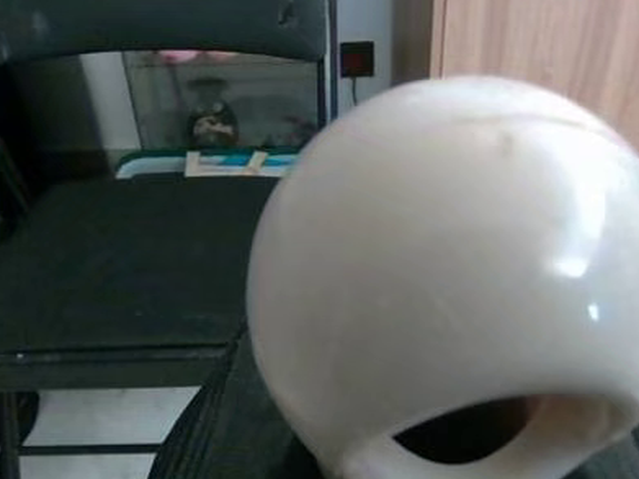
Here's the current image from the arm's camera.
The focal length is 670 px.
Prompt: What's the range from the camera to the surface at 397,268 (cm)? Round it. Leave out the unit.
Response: 6

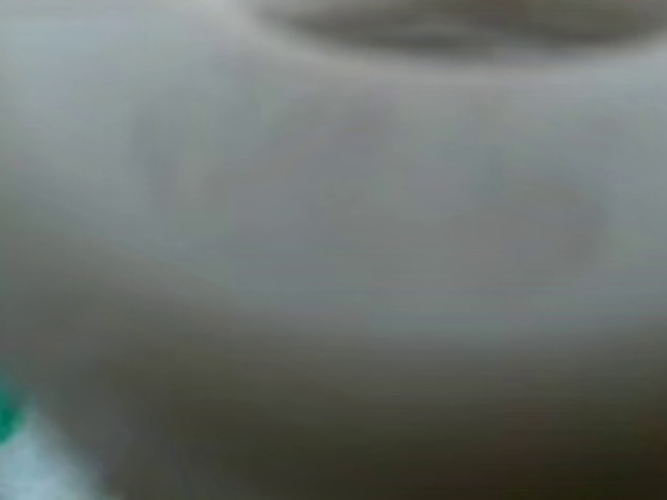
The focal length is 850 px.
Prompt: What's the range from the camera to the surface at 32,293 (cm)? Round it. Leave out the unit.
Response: 8

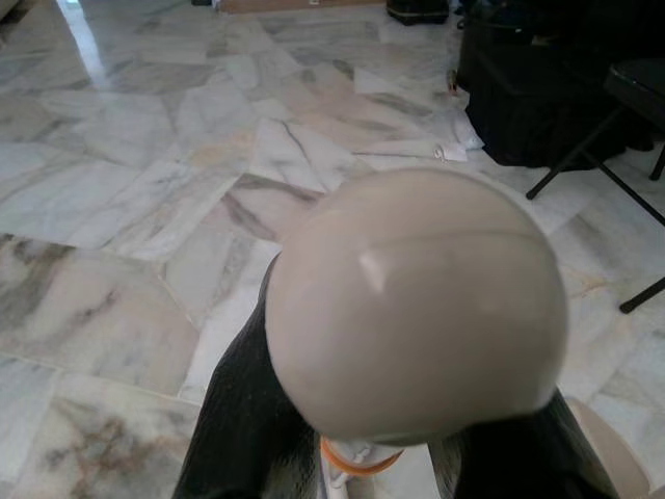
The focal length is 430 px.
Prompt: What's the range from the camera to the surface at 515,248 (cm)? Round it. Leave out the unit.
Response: 6

